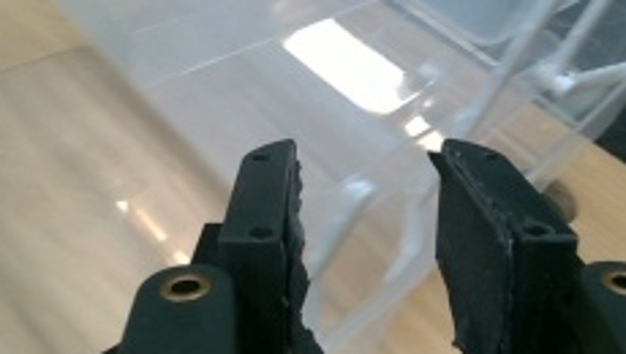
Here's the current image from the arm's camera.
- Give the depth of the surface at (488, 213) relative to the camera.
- About 8.0 cm from the camera.
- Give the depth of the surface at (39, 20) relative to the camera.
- About 44.7 cm from the camera.
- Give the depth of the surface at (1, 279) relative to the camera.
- About 30.3 cm from the camera.
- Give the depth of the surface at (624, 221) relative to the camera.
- About 39.5 cm from the camera.
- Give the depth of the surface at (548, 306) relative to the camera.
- About 7.4 cm from the camera.
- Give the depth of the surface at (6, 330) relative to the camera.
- About 28.6 cm from the camera.
